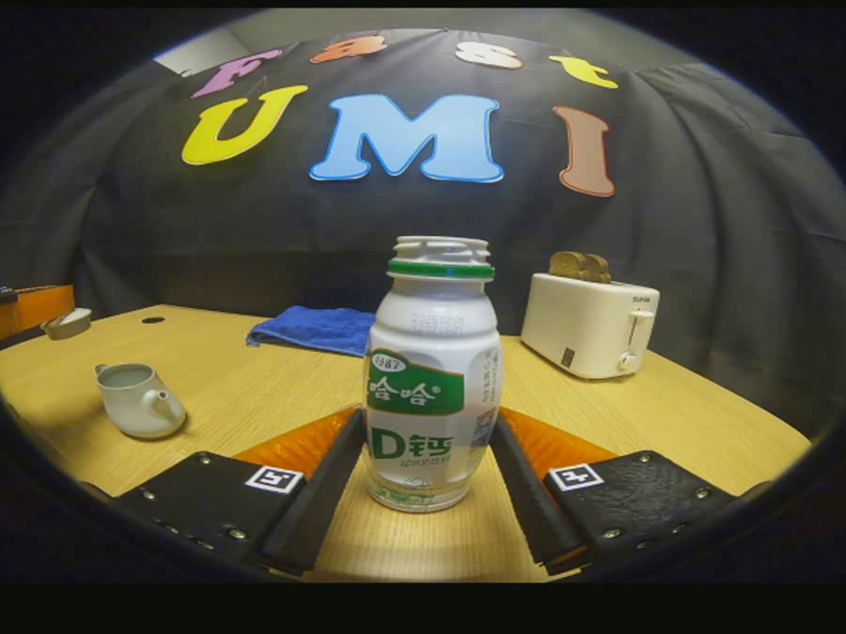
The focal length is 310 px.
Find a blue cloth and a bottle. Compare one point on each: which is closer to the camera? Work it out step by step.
Blue cloth: at (322, 330), depth ≈ 47.3 cm
Bottle: at (435, 363), depth ≈ 10.9 cm
Comparison: 10.9 < 47.3
Closer to the camera: bottle
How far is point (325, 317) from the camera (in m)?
0.536
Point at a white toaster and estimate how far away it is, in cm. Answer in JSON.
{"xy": [590, 320], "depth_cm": 34.7}
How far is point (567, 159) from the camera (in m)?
0.483
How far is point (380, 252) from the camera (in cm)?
57.1
